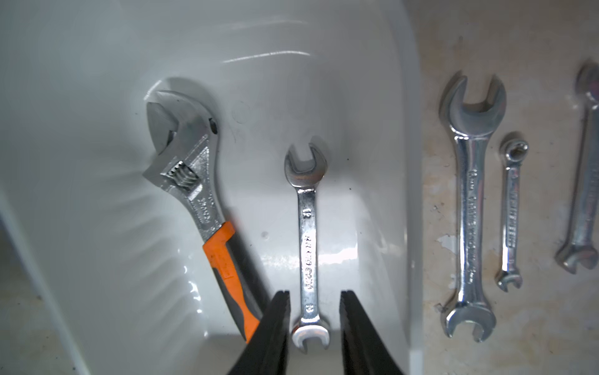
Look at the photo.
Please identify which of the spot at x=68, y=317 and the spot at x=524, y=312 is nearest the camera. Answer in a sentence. That's the spot at x=68, y=317.
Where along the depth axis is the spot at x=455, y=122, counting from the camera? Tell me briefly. About 125 mm.
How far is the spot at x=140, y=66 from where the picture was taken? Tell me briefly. 124 mm, roughly.
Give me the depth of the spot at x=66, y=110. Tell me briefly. 95 mm from the camera.
